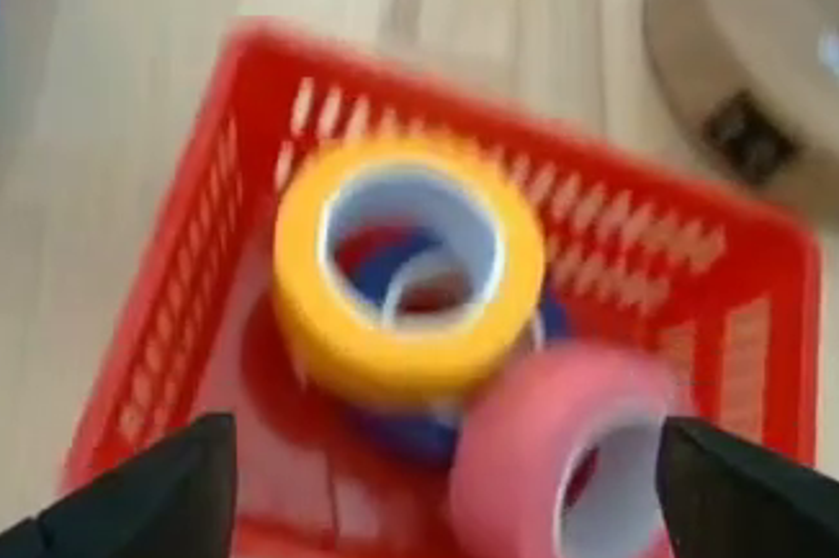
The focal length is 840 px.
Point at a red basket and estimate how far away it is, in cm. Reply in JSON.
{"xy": [685, 271], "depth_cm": 22.9}
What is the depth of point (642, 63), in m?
0.285
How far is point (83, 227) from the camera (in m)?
0.218
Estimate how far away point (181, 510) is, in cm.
8.3
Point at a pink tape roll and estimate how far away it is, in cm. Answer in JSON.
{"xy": [582, 399], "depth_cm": 17.9}
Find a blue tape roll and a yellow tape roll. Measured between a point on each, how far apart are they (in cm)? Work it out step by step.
Blue tape roll: at (418, 438), depth ≈ 20.1 cm
Yellow tape roll: at (423, 183), depth ≈ 19.2 cm
Offset in the image plane ≈ 6.0 cm
Depth offset = 20.1 − 19.2 = 0.9 cm
Distance = √(offset in the image plane² + depth offset²) = √(6.0² + 0.9²) = 6.1 cm
